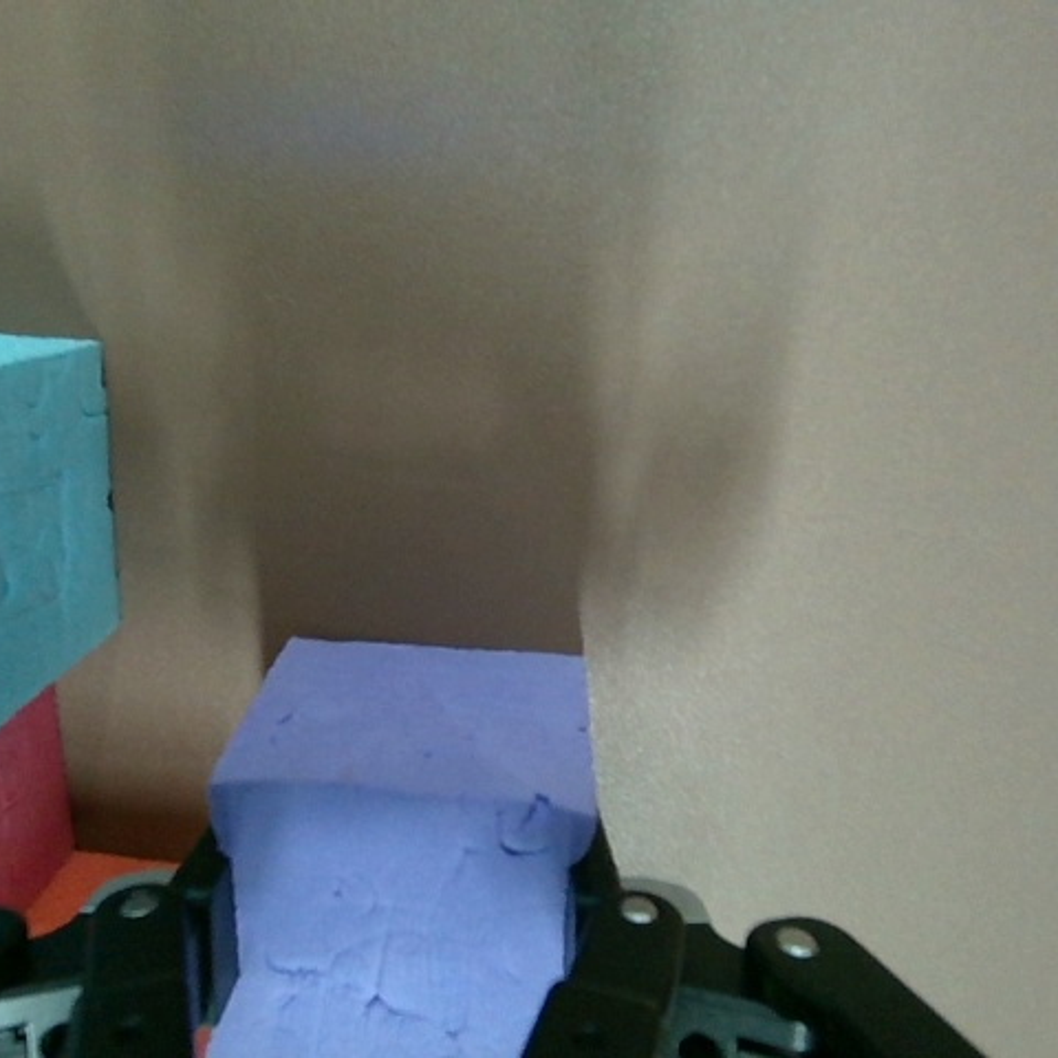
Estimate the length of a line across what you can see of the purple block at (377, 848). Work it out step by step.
Real size ≈ 5.6 cm
Edges: (223, 848), (585, 848)
Apparent size = 585 - 223 = 362 px
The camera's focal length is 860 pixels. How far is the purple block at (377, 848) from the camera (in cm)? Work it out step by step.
Distance = focal length · real size / apparent size = 860 · 5.6 / 362 = 13.3 cm
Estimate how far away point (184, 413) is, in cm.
17.0
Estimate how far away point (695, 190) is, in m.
0.15
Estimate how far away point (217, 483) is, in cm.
17.3
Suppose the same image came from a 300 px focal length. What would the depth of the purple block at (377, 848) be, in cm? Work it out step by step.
Distance = focal length · real size / apparent size = 300 · 5.6 / 362 = 4.6 cm
